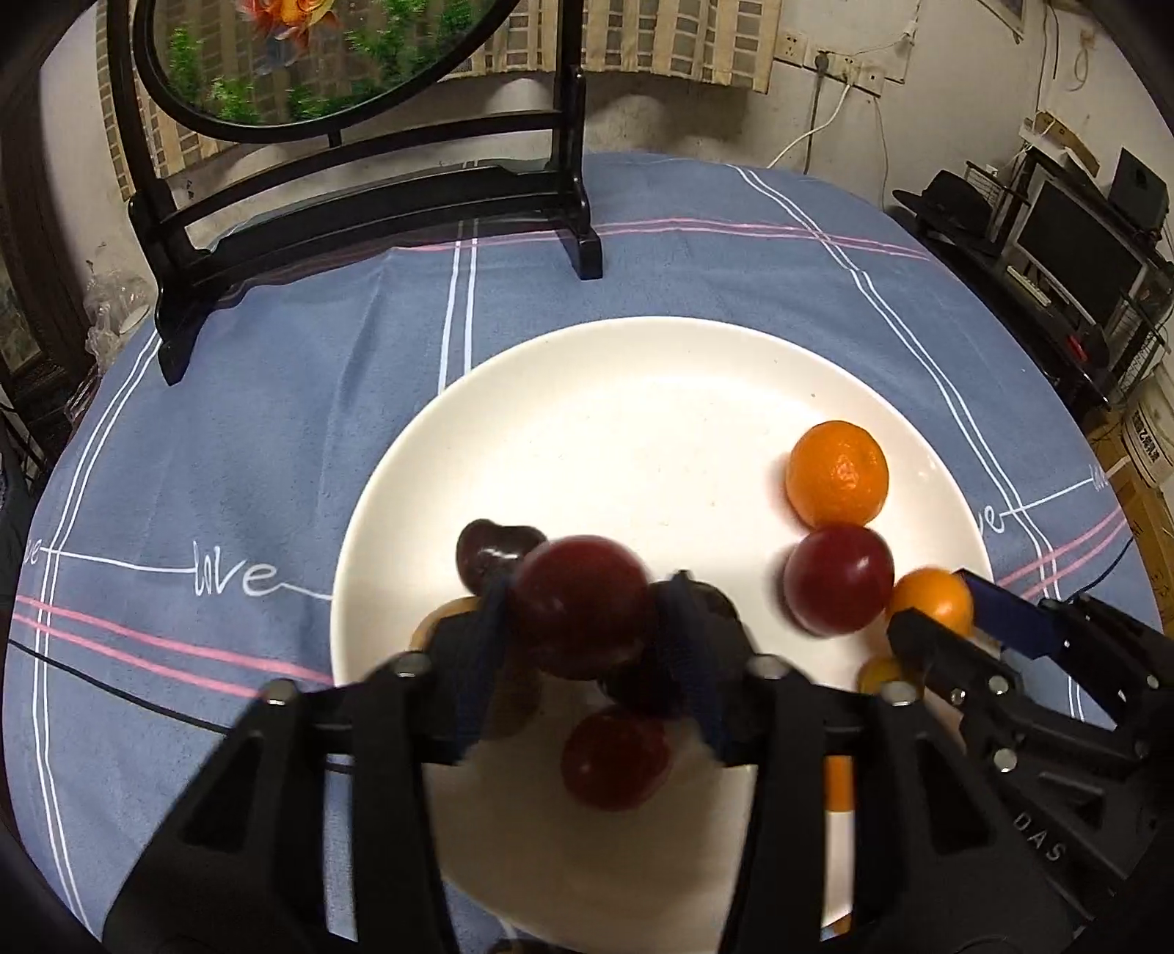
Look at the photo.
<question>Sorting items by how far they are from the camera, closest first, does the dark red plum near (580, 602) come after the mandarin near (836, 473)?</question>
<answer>no</answer>
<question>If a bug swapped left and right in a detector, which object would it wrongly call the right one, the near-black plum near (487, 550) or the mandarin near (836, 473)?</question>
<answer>the near-black plum</answer>
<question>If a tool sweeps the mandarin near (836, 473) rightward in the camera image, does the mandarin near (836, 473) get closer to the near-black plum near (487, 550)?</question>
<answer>no</answer>
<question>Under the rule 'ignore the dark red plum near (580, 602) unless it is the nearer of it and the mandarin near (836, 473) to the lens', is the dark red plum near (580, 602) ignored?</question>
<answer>no</answer>
